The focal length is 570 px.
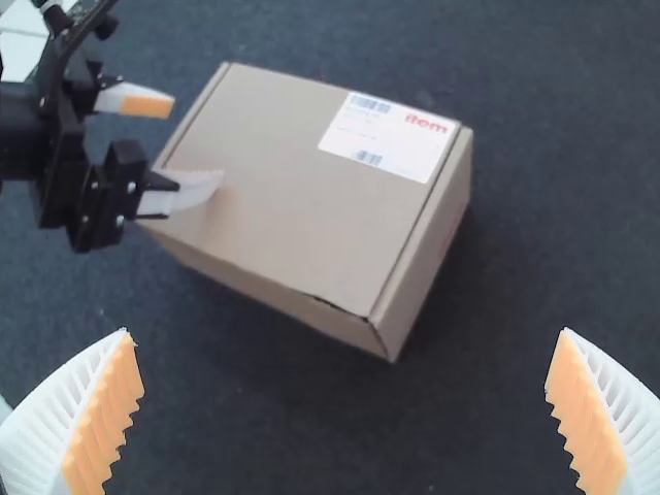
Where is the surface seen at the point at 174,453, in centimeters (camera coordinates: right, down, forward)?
(-11.2, 13.3, 35.6)

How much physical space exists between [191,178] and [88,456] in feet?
0.723

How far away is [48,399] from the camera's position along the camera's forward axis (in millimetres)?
98

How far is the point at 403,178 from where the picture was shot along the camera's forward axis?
11.61 inches

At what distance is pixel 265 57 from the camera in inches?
18.94

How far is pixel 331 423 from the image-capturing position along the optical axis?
0.347 meters

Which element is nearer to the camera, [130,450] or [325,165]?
[325,165]

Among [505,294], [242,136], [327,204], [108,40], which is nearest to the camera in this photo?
[327,204]

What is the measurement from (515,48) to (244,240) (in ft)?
0.976

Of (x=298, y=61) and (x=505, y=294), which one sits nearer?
(x=505, y=294)

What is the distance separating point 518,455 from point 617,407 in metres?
0.242

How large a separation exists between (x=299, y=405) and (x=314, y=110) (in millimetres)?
184

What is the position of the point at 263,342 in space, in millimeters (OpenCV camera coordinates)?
(-50, 56, 376)

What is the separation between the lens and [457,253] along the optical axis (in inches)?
14.79

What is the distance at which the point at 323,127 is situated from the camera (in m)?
0.318

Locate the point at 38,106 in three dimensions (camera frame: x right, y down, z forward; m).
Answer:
(-0.150, -0.077, 0.237)

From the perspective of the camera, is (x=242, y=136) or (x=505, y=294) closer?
(x=242, y=136)

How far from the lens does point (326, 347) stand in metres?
0.367

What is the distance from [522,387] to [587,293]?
0.078 m

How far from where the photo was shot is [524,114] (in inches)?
16.09

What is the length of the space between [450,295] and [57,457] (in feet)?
1.005

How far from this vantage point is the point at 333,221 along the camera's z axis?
0.958ft

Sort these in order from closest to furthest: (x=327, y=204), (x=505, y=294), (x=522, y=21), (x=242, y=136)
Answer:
(x=327, y=204) < (x=242, y=136) < (x=505, y=294) < (x=522, y=21)
